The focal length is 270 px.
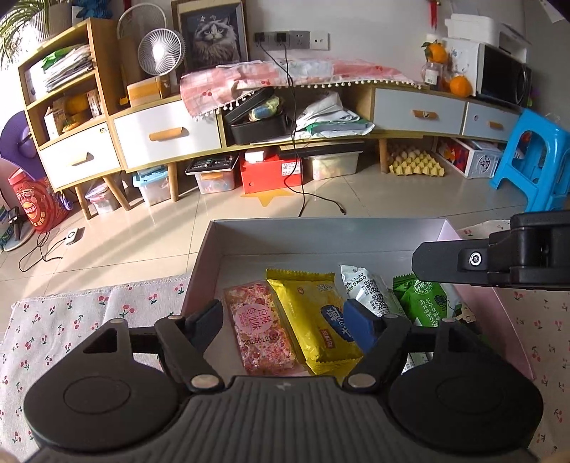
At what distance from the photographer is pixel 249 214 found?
2.897 ft

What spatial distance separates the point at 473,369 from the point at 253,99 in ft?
2.791

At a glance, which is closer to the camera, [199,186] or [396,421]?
[396,421]

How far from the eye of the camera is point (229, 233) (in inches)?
9.86

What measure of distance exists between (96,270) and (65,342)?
26.17 inches

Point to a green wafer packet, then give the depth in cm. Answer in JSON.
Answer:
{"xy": [424, 302], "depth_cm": 17.0}

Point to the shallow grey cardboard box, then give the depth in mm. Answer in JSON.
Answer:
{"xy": [320, 235], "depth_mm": 258}

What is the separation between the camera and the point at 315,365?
0.486 ft

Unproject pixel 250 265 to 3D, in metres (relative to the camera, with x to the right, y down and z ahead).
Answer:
(-0.031, 0.023, 0.257)

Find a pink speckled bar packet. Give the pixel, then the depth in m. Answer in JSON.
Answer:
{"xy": [262, 323], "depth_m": 0.176}

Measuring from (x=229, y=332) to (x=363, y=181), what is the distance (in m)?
0.934

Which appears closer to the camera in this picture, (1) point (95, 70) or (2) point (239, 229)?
(2) point (239, 229)

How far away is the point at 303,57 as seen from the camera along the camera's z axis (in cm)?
84.4

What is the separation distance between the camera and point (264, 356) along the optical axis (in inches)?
6.25

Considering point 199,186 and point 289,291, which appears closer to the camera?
point 289,291

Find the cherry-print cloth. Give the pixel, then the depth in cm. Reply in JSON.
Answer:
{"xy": [72, 321], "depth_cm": 21.3}

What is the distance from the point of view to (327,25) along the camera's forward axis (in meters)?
0.811

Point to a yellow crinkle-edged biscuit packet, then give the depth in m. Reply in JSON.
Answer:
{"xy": [313, 314], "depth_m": 0.175}

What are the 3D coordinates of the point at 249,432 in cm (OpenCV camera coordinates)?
(-0.7, 3.8, 4.3)

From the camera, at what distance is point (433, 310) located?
0.532 feet

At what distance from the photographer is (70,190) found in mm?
867

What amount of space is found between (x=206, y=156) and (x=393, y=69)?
0.789 meters
